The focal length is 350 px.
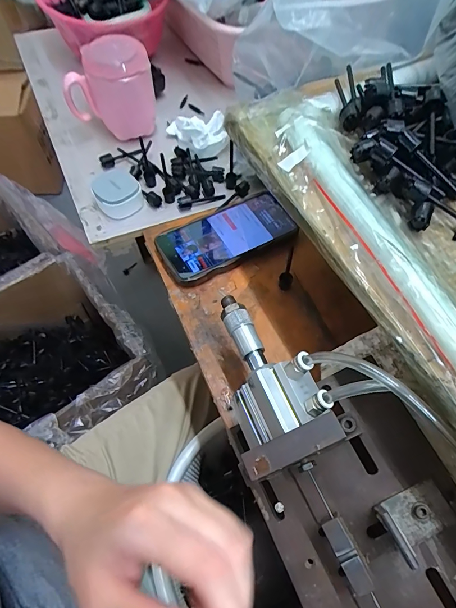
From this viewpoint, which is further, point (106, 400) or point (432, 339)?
point (106, 400)

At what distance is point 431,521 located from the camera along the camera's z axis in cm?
22.3

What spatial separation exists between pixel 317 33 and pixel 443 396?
0.311 meters

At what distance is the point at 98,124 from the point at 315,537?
0.565m

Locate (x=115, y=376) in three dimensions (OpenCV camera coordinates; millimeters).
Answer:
(-202, 137, 625)

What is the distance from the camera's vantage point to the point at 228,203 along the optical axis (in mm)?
480

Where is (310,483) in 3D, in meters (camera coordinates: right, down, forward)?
(0.069, 0.150, 0.263)

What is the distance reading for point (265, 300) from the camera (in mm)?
400

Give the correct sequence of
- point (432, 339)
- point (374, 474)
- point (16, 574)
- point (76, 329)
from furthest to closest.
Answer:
point (76, 329) > point (16, 574) > point (374, 474) > point (432, 339)

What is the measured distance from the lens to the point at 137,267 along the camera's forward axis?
1317 millimetres

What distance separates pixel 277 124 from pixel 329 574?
0.369 metres

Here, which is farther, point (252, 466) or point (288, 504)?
point (288, 504)

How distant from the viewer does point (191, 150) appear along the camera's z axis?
1.670 feet

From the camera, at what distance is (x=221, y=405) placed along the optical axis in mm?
335

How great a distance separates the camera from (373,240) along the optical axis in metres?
0.246

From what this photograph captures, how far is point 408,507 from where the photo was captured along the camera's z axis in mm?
231

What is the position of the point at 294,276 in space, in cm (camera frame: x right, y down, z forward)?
(7.9, -2.8, 41.0)

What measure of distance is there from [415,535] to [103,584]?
0.707 ft

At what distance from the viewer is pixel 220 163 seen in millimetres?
510

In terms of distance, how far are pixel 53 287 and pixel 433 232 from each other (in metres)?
0.751

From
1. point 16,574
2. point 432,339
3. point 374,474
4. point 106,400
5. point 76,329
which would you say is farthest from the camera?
point 76,329

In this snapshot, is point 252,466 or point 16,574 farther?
point 16,574

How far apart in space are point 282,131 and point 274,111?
0.117 ft
